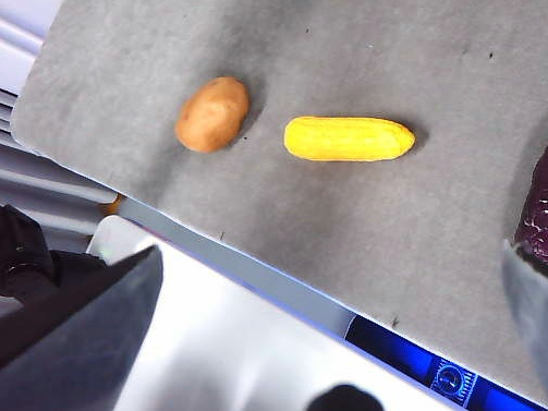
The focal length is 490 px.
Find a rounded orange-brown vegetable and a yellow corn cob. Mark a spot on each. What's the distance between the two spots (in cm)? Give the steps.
Rounded orange-brown vegetable: pixel (212, 115), depth ~ 52.8 cm
Yellow corn cob: pixel (319, 138), depth ~ 46.0 cm
Difference across the image ~ 12.1 cm
Depth difference = 52.8 - 46.0 = 6.8 cm
Straight-line distance = sqrt(difference across the image**2 + depth difference**2) = sqrt(12.1**2 + 6.8**2) = 13.9 cm
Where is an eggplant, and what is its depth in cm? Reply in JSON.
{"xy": [546, 228], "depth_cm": 34.4}
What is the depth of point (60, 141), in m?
0.742
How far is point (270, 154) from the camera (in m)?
0.537
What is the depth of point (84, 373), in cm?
9.4
